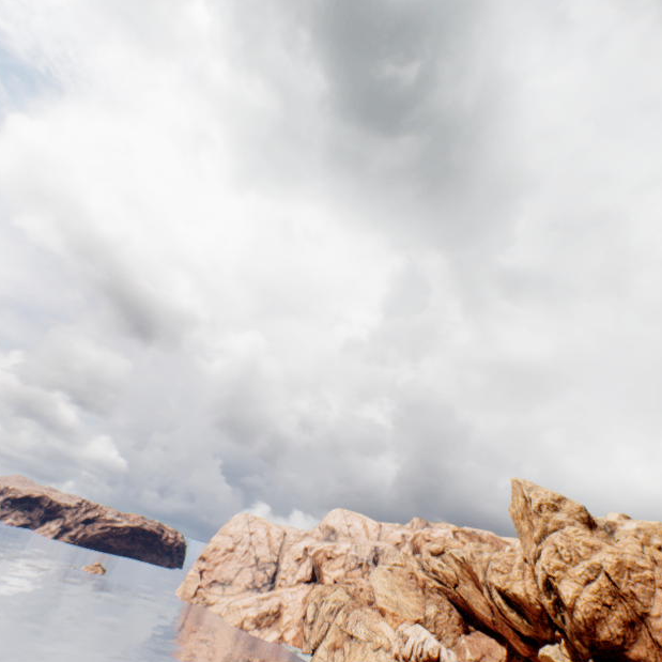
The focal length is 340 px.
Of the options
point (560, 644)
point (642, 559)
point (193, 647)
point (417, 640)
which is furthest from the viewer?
point (417, 640)

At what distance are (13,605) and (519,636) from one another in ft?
316

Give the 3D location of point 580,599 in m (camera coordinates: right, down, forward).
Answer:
(34.24, 37.20, 46.21)

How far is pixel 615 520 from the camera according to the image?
5983cm

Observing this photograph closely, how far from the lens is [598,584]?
4602cm

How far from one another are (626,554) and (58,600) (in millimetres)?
105098

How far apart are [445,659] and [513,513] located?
3700 cm

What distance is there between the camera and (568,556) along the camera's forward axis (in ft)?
166

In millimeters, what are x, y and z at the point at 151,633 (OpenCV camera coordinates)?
(-36545, 62230, 69613)

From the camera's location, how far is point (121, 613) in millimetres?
75973

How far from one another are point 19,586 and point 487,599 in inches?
3912

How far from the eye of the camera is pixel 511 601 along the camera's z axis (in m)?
65.8

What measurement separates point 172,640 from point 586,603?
249ft

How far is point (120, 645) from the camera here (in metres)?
59.9

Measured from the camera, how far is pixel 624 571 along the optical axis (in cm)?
4541

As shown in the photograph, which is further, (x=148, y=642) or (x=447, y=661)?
(x=447, y=661)

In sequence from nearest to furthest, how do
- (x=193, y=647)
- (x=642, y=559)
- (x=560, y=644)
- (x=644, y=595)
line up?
(x=644, y=595) → (x=642, y=559) → (x=560, y=644) → (x=193, y=647)

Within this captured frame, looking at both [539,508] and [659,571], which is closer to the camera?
[659,571]

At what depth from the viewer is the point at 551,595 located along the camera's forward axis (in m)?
51.1

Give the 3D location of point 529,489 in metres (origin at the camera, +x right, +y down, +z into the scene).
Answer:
(38.79, 31.33, 65.87)

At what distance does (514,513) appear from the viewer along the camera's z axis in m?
68.9

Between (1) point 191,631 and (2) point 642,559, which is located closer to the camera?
(2) point 642,559

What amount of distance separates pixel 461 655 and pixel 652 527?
47.1m
